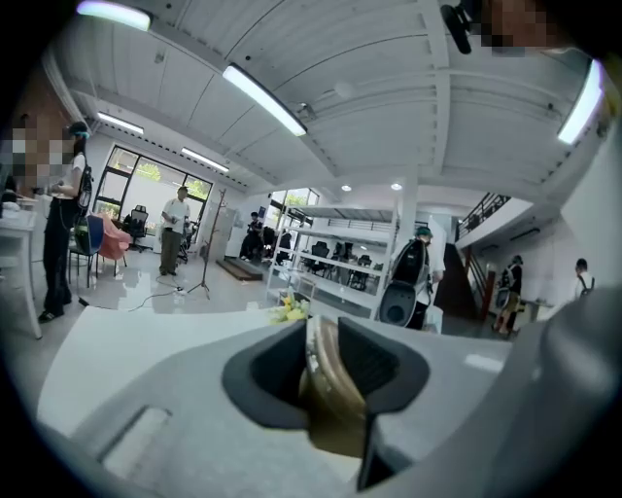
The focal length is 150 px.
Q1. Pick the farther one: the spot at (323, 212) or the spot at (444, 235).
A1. The more distant is the spot at (444, 235).

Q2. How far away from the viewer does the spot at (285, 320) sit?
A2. It's roughly 0.47 metres from the lens.

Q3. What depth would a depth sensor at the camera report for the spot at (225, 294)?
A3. It's roughly 2.23 metres from the lens.

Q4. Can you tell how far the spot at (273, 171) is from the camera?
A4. 3.46 metres or so.

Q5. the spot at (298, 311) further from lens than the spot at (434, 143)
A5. no

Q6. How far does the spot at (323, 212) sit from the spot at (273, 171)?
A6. About 1.97 metres, straight-line.

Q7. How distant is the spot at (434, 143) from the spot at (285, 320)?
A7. The distance is about 2.60 metres.

